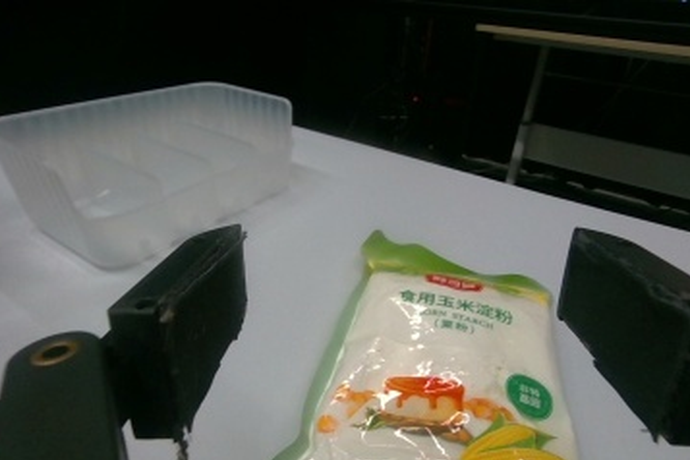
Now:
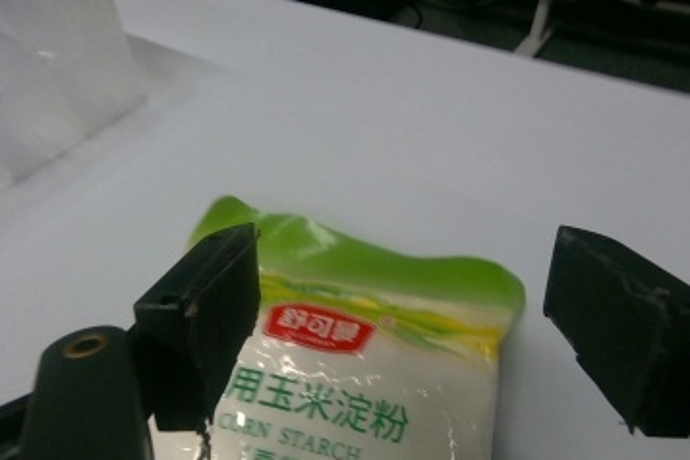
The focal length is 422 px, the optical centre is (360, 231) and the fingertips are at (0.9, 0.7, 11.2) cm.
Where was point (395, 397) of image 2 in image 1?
[504, 308]
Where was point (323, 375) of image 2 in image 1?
[465, 298]
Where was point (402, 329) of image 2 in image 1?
[498, 287]
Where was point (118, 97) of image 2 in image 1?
[278, 183]
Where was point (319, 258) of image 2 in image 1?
[436, 264]
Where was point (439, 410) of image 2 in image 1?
[529, 320]
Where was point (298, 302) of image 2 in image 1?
[438, 274]
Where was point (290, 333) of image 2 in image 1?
[441, 283]
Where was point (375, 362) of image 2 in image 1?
[489, 295]
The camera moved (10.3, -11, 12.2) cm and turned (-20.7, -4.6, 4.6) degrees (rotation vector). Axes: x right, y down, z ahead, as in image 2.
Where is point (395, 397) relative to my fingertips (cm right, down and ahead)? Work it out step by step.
Match in image 1: (504, 308)
Lens distortion: small
Without the rotation = (504, 308) rotated by (20.7, 4.6, -4.6) degrees = (544, 140)
Parallax in y = 140 - 397 = -257 px
Pixels from centre = 140 - 231 = -91 px
Depth = (focal length * move down - pixels from centre * move ahead) / parallax = (422 * (-11) - (-91) * 12.2) / (-257) = (-4642 - (-1110.2)) / (-257) = -3531.8 / (-257) = 13.7 cm
Right of the camera = (x - centre x) * depth / focal length = (395 - 360) * 13.7 / 422 = 1.1 cm
Down from the camera = (y - centre y) * depth / focal length = (397 - 231) * 13.7 / 422 = 5.4 cm
Offset = (right, down, depth) - fingertips = (1.1, 5.4, 13.7) - (0.9, 0.7, 11.2) = (0.2, 4.7, 2.5) cm
Between the fingers? no
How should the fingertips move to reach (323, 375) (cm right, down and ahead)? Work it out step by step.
Match in image 1: (465, 298)
Lens distortion: small
Without the rotation = (465, 298) rotated by (20.7, 4.6, -4.6) degrees = (503, 133)
Parallax in y = 133 - 375 = -242 px
Pixels from centre = 133 - 231 = -98 px
Depth = (focal length * move down - pixels from centre * move ahead) / parallax = (422 * (-11) - (-98) * 12.2) / (-242) = (-4642 - (-1195.6)) / (-242) = -3446.4 / (-242) = 14.2 cm
Right of the camera = (x - centre x) * depth / focal length = (323 - 360) * 14.2 / 422 = -1.2 cm
Down from the camera = (y - centre y) * depth / focal length = (375 - 231) * 14.2 / 422 = 4.8 cm
Offset = (right, down, depth) - fingertips = (-1.2, 4.8, 14.2) - (0.9, 0.7, 11.2) = (-2.1, 4.1, 3.0) cm
Between the fingers? no
